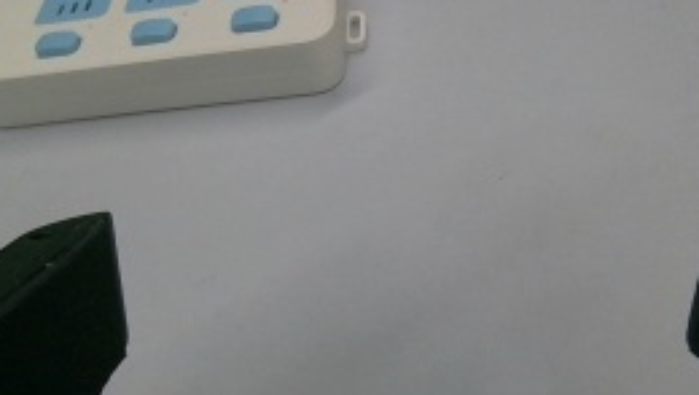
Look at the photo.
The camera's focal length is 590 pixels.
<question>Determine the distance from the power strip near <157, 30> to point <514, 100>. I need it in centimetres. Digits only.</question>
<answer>14.3</answer>
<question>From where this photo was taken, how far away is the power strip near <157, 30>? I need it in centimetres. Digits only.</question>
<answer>23.6</answer>
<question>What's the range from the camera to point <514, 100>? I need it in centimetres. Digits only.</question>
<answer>22.6</answer>
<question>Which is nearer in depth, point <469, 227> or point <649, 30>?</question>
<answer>point <469, 227></answer>
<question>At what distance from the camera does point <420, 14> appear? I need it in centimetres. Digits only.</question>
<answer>26.5</answer>
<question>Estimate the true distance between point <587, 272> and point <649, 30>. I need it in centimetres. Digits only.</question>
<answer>11.7</answer>
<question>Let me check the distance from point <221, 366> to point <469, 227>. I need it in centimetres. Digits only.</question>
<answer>9.3</answer>
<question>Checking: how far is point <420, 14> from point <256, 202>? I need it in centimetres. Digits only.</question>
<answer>11.7</answer>
